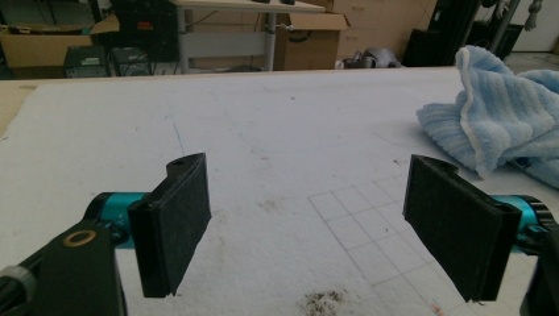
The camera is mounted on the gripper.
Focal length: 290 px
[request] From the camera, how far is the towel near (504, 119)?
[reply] 0.255 metres.
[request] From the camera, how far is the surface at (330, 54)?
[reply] 2.546 metres.
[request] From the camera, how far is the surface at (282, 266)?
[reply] 0.148 metres.
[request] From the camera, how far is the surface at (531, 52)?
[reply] 3.529 metres.
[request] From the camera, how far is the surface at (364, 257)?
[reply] 0.158 metres.
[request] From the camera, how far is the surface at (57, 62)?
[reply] 1.850 metres.
